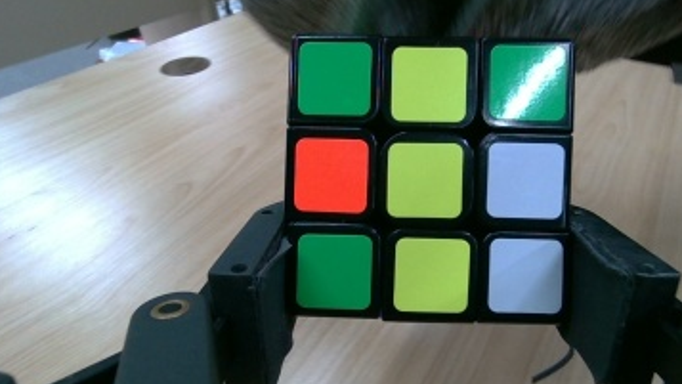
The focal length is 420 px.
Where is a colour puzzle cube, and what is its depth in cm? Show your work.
Location: (430, 136)
Edge pixels: (285, 176), (568, 182)
Apparent size = √((568 − 285)² + (182 − 176)²) = 283 px
Physical size ≈ 5.9 cm
Depth = focal length × physical size ÷ apparent size = 420 × 5.9 ÷ 283 = 8.8 cm
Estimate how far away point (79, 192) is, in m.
0.268
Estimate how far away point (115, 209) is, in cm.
25.7
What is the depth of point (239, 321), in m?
0.072
